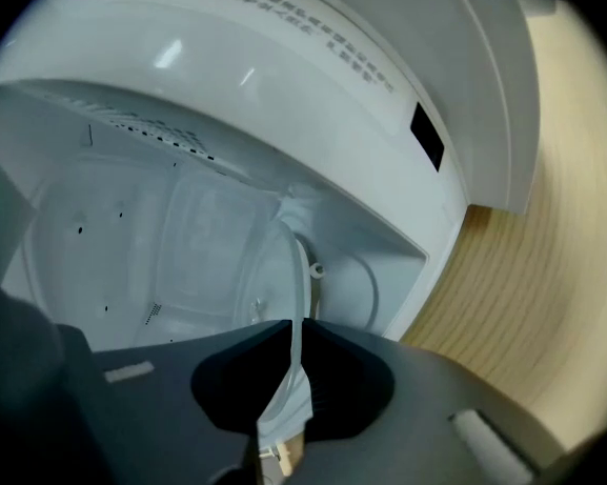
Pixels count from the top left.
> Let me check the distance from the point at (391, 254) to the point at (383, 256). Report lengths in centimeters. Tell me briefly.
My estimate is 0.5 cm.
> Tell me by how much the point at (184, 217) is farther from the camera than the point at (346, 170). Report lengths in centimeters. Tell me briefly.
Roughly 19.7 cm farther from the camera.
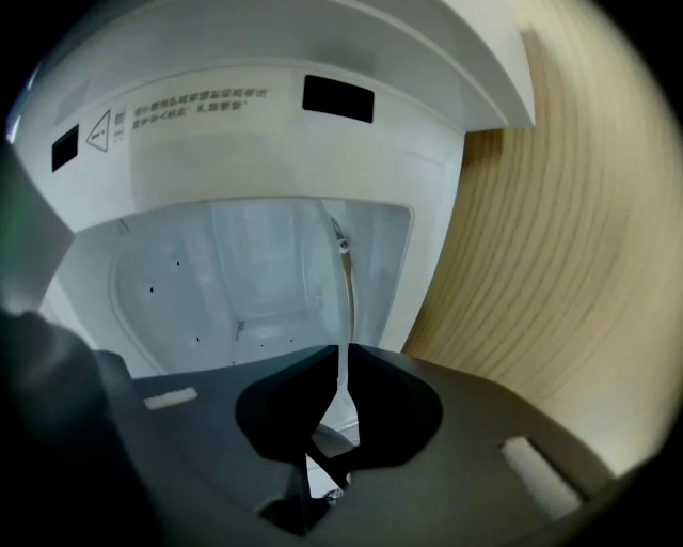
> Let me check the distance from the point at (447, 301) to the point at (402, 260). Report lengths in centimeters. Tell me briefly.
My estimate is 5.6 cm.
